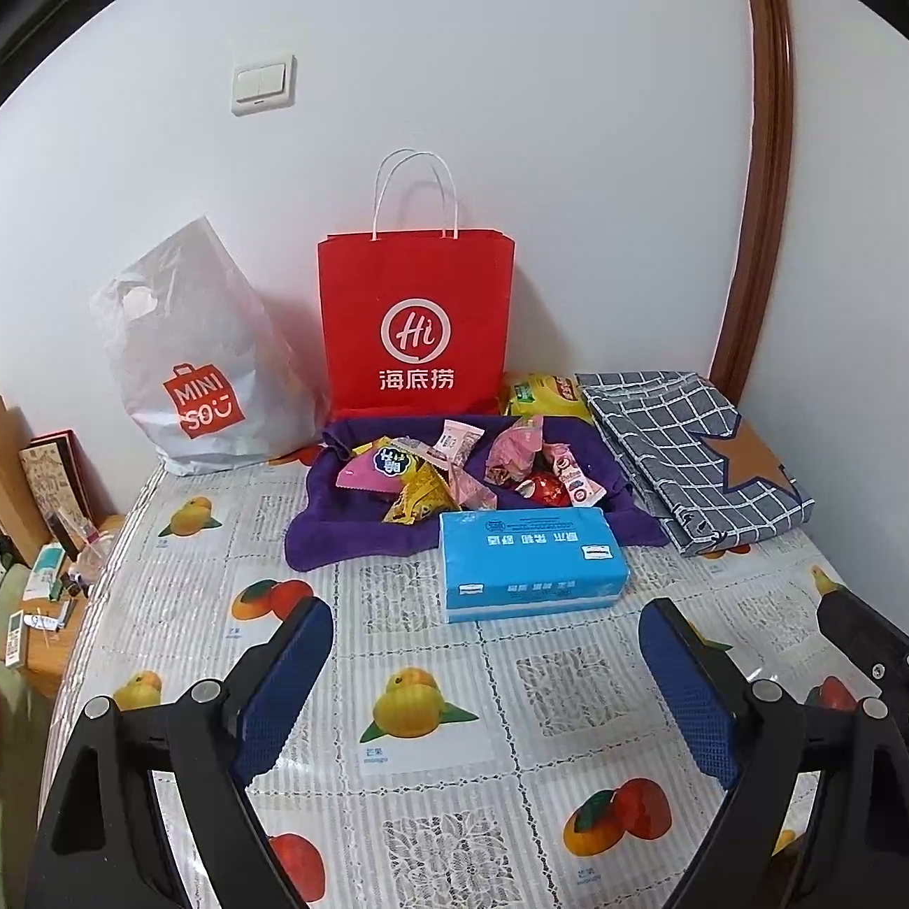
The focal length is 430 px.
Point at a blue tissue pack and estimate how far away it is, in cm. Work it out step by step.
Location: (529, 563)
Edge pixels: (443, 567), (626, 559)
Apparent size = sqrt((626 - 443)^2 + (567 - 559)^2) = 183 px
Actual size: about 15.4 cm
Distance from the camera = focal length * actual size / apparent size = 430 * 15.4 / 183 = 36.2 cm
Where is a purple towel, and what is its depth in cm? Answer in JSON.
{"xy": [347, 535], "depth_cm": 39.1}
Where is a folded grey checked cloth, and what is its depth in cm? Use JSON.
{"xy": [689, 447], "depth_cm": 56.6}
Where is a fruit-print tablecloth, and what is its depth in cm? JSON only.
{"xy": [424, 698], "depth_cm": 29.7}
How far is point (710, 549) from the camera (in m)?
0.426
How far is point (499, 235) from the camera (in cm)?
46.9
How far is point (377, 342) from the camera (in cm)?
49.1
